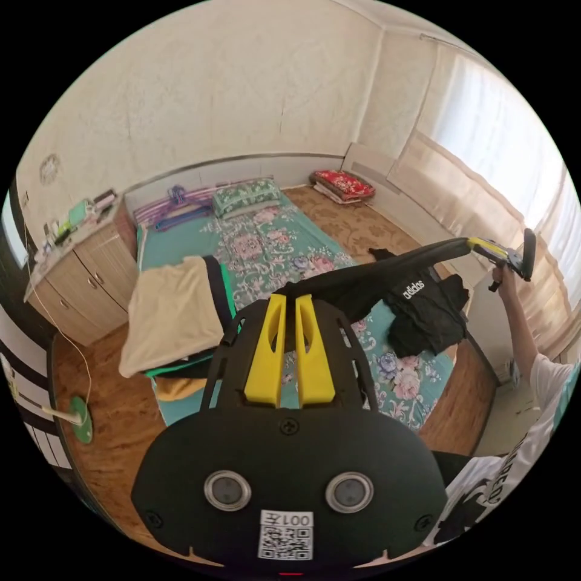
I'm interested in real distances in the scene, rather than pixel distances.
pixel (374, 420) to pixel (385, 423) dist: 0.2 inches
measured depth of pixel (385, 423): 1.8 inches
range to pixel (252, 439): 1.6 inches
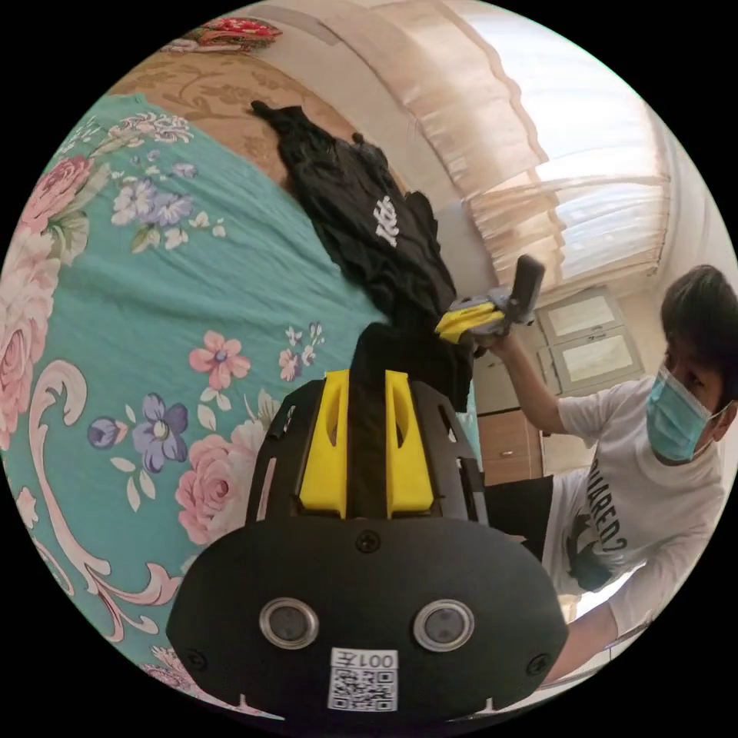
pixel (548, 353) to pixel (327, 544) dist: 95.3 inches
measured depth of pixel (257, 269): 6.6 inches
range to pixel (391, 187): 21.0 inches
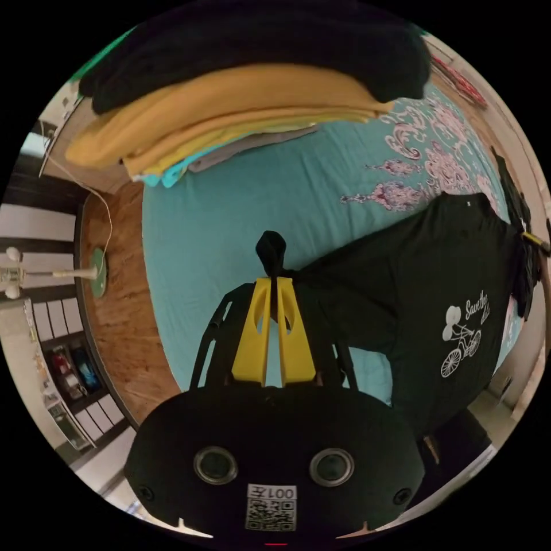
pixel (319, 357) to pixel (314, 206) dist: 8.0 inches
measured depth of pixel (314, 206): 8.3 inches
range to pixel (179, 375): 9.6 inches
